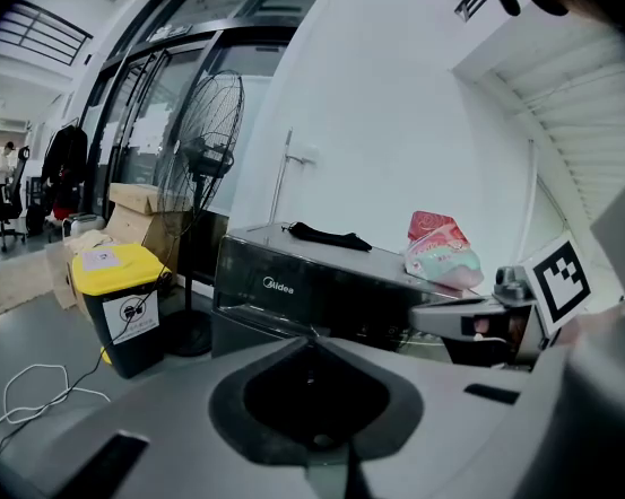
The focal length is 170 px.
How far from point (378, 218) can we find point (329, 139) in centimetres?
52.2

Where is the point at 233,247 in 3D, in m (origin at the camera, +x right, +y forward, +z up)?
(-0.114, 0.234, 0.003)

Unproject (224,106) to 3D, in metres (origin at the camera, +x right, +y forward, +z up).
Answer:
(-0.735, 1.110, 1.222)

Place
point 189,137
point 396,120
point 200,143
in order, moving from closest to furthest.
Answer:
point 200,143 < point 396,120 < point 189,137

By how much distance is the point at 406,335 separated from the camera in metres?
0.24

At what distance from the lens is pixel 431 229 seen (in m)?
0.40

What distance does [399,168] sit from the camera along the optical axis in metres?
0.88

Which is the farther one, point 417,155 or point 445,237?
point 417,155

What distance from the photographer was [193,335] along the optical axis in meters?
0.85

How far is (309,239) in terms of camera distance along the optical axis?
0.41m

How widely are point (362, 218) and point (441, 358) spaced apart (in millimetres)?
778

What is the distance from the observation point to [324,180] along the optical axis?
0.90m

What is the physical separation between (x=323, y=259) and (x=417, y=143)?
1071 millimetres

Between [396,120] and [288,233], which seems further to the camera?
[396,120]

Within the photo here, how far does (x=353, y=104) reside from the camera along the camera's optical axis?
0.82m

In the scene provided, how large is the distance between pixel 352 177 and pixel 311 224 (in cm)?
34.3

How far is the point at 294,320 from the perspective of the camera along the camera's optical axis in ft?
0.81

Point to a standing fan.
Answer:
[207, 138]
